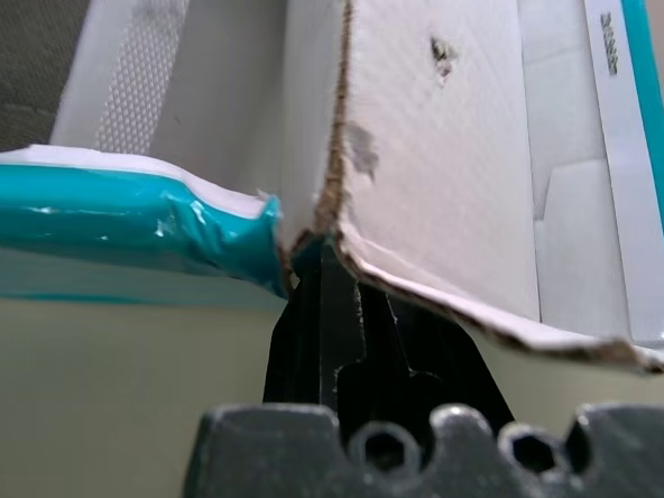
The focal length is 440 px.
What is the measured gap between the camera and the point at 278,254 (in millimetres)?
71

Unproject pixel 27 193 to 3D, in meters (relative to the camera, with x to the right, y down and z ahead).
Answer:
(-0.047, -0.009, 0.067)

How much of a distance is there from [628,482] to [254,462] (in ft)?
0.13

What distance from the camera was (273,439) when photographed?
0.167 feet

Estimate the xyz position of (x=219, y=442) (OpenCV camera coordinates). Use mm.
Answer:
(-12, 21, 48)

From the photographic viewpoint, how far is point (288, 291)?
75 mm

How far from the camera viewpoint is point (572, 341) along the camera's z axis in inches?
2.86

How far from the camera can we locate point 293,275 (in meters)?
0.07

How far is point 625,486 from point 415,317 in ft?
0.10

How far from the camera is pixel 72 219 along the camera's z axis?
2.63 inches

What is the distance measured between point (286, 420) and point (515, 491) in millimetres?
26

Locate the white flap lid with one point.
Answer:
[436, 163]

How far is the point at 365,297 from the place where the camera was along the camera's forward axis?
0.07 meters

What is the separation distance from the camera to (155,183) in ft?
0.23
